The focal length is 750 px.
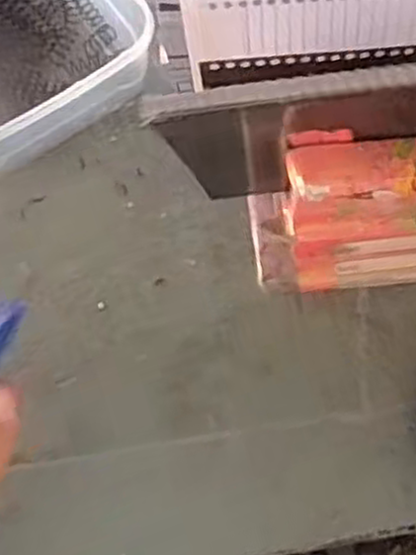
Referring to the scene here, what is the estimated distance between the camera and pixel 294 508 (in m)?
0.428

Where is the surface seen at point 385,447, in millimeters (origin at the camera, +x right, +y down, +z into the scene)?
(103, 97, 431)

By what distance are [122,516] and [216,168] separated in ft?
0.666

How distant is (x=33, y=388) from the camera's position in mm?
450

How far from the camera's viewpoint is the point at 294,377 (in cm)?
44.6

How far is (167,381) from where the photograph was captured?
17.82 inches

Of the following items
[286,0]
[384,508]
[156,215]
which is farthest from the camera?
[156,215]

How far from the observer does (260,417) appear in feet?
1.447

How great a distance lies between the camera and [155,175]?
0.492 metres

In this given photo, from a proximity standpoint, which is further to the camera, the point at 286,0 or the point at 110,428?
the point at 110,428

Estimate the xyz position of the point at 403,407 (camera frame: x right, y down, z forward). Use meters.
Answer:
(0.114, 0.075, 0.435)

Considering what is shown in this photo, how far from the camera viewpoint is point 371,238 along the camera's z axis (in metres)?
0.443

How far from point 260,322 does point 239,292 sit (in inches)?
0.89

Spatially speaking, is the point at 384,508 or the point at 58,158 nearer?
the point at 384,508

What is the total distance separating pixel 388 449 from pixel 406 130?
0.607 ft

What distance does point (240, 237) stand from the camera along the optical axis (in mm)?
471

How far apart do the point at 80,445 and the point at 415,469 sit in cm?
19.0

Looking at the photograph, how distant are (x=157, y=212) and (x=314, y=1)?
0.648 ft

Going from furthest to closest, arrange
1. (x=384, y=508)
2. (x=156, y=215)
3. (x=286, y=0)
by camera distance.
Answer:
(x=156, y=215)
(x=384, y=508)
(x=286, y=0)

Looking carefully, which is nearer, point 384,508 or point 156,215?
point 384,508

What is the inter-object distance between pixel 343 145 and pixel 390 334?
0.463 ft

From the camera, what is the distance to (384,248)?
0.440 m

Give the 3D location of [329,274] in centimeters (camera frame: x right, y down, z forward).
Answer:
(7.3, -0.2, 44.4)
